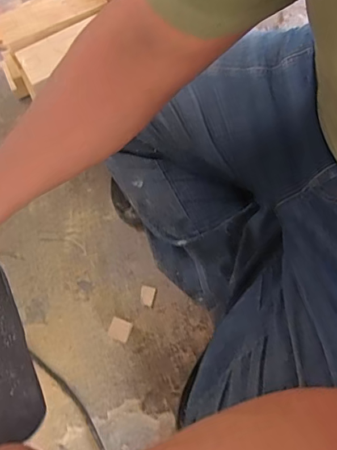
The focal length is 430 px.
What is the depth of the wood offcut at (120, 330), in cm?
59.2
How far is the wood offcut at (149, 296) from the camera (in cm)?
61.9
